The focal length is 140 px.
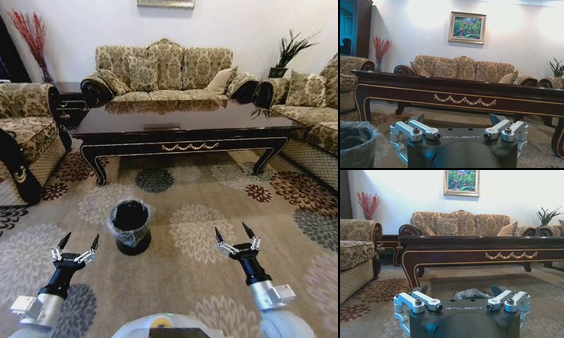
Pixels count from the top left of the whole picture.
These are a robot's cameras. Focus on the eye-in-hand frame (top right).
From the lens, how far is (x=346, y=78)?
1389 mm

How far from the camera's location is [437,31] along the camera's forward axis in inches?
122.04

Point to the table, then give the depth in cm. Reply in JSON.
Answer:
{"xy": [462, 94], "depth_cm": 101.6}

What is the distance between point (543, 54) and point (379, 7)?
3868 millimetres

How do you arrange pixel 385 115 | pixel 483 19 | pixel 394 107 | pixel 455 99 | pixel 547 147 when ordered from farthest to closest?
pixel 483 19
pixel 394 107
pixel 385 115
pixel 547 147
pixel 455 99

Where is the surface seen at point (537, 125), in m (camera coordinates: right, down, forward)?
(1.183, 0.550, 1.835)

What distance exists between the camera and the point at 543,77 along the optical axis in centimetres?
300.3

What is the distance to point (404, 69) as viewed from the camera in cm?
222.2

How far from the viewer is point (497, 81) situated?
269.6cm

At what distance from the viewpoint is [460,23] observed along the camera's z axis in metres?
3.072

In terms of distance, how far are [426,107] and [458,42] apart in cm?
170.5

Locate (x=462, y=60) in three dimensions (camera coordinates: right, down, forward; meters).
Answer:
(0.241, -0.508, 2.851)

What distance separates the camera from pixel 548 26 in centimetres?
302.7

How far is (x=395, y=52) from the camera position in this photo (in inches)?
123.47

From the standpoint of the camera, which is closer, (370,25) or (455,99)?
(455,99)

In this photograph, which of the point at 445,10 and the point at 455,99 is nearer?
the point at 455,99

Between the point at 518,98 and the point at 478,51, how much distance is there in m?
2.252

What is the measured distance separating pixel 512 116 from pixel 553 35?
2263 millimetres

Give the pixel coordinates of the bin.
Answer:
(356,143)
